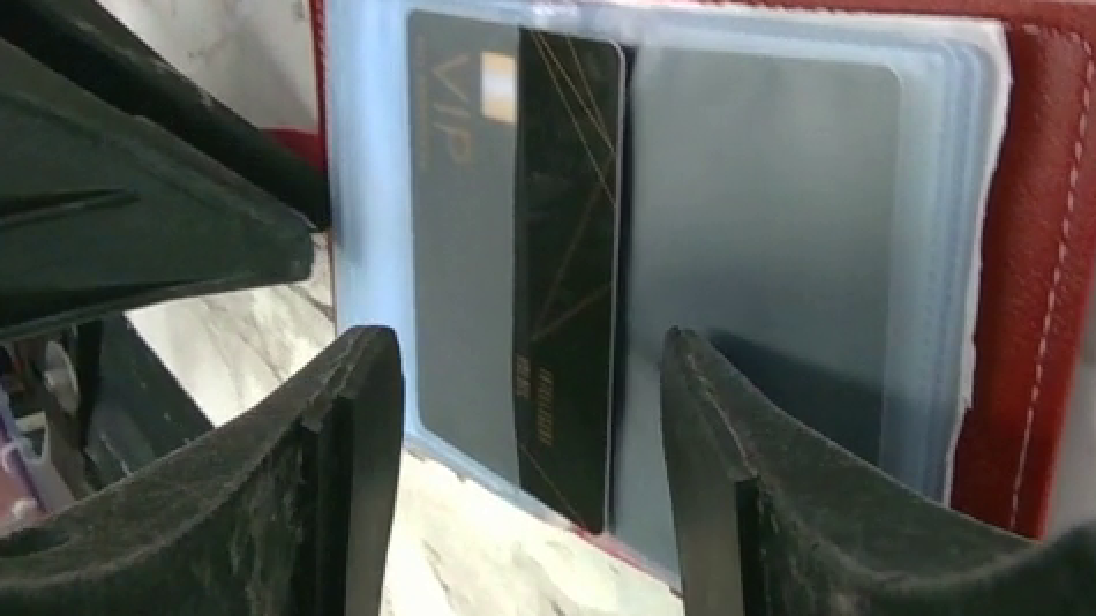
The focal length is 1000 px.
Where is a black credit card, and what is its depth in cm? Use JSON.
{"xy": [568, 68], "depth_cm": 15.7}
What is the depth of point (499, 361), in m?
0.183
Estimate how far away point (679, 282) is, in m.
0.150
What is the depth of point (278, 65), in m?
0.239
